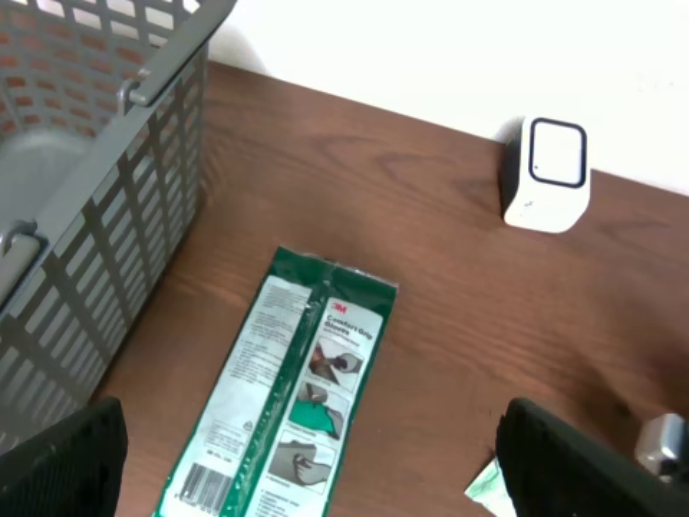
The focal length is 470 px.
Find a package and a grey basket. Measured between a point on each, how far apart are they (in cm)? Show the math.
Package: at (263, 457), depth ≈ 40.7 cm
Grey basket: at (26, 99), depth ≈ 49.3 cm
Offset in the image plane ≈ 43.2 cm
Depth offset = 49.3 - 40.7 = 8.6 cm
Distance = √(offset in the image plane² + depth offset²) = √(43.2² + 8.6²) = 44.0 cm
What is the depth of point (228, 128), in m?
0.611
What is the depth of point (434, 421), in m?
0.455
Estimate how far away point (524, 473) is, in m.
0.085
